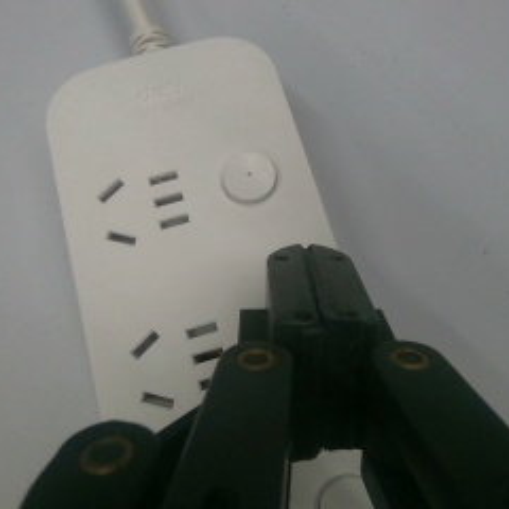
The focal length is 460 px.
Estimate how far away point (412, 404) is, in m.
0.059
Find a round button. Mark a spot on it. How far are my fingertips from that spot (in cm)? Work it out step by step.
Where the fingertips would meet: pixel (292, 281), depth ≈ 11.2 cm
Round button: pixel (249, 170), depth ≈ 12.1 cm
Ahead = object depth - fingertip depth = 12.1 - 11.2 = 0.9 cm
Right of the fingertips ≈ -1.1 cm
Down from the fingertips ≈ -2.8 cm
Total distance = √(ahead² + right² + down²) = √(0.9² + (-1.1)² + (-2.8)²) = 3.1 cm
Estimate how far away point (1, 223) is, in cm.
15.3
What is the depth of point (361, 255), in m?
0.148
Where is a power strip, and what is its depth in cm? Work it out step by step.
Position in the image: (185, 185)
Edges: (70, 258), (321, 204)
Apparent size = √((321 - 70)² + (258 - 204)²) = 257 px
True size ≈ 6.6 cm
Distance = focal length × true size / apparent size = 460 × 6.6 / 257 = 11.8 cm
